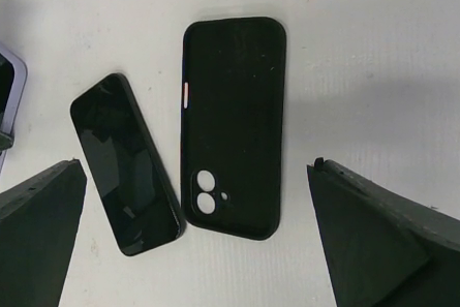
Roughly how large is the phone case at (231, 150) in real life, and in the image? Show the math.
Actual span ≈ 15.1 cm
Edge pixels: (229, 233), (235, 19)
Span in pixels = √((235 − 229)² + (233 − 19)²) = 214 px
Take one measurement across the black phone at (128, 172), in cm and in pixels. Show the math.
Actual span ≈ 14.5 cm
Edge pixels: (95, 85), (156, 246)
Span in pixels = √((156 − 95)² + (246 − 85)²) = 172 px
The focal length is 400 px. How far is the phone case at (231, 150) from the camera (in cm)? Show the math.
Depth = focal length × actual span / span in pixels = 400 × 15.1 / 214 = 28.2 cm
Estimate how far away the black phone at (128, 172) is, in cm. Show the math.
Depth = focal length × actual span / span in pixels = 400 × 14.5 / 172 = 33.7 cm
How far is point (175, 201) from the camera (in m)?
0.32
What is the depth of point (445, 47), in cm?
21.7
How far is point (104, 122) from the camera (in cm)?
34.6
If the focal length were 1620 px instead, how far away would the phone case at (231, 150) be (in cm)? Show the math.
Depth = focal length × actual span / span in pixels = 1620 × 15.1 / 214 = 114.3 cm
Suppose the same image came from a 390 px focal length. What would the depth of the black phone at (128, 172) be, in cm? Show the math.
Depth = focal length × actual span / span in pixels = 390 × 14.5 / 172 = 32.9 cm
